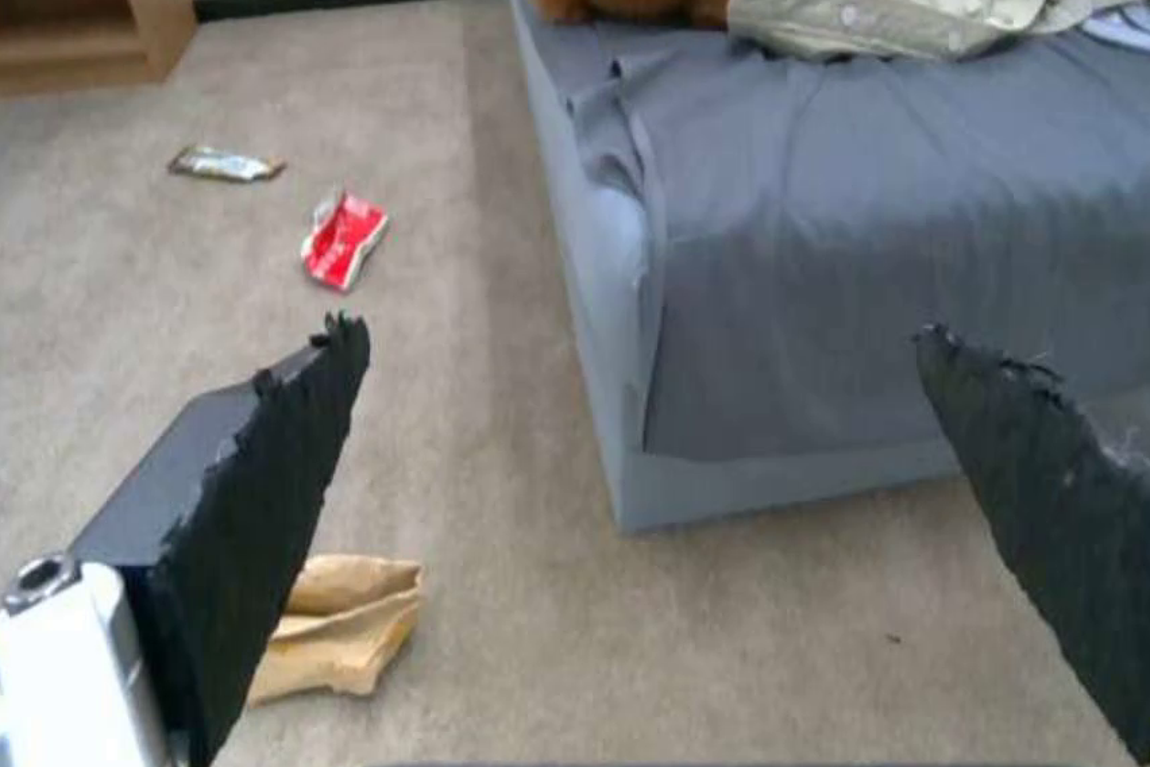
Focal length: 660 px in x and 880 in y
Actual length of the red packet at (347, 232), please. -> about 5.8 in
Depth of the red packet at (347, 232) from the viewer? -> about 40.9 in
